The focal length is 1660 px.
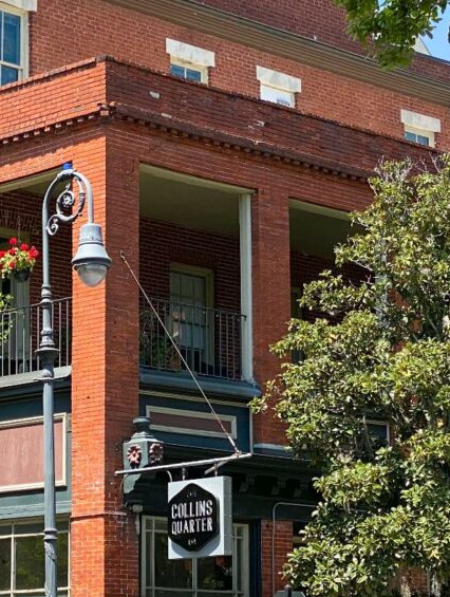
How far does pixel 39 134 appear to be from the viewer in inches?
994

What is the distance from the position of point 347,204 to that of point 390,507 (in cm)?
752

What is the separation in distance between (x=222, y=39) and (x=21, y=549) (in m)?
12.8

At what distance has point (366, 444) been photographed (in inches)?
879

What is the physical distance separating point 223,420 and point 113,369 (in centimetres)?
238

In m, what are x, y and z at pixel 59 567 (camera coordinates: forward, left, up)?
(24.43, 2.45, -3.99)

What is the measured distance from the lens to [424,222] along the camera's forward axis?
2230 centimetres

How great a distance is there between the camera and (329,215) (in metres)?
28.2

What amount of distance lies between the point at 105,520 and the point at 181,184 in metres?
6.03

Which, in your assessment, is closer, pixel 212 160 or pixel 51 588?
pixel 51 588

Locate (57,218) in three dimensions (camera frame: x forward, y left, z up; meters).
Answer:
(19.12, 1.92, 0.92)

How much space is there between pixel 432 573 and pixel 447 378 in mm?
2519

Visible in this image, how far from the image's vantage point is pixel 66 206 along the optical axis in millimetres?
19788

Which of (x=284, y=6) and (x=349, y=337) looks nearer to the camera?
(x=349, y=337)

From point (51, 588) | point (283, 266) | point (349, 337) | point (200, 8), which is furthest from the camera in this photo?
point (200, 8)

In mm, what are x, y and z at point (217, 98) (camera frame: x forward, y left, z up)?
(26054, 125, 3100)

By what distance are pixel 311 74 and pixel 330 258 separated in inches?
222

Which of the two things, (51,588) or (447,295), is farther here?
(447,295)

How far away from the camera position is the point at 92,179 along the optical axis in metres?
24.5

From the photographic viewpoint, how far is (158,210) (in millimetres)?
28246

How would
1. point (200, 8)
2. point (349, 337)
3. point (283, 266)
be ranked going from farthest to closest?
1. point (200, 8)
2. point (283, 266)
3. point (349, 337)

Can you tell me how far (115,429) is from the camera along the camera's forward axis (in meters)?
23.5

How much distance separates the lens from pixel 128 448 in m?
23.4
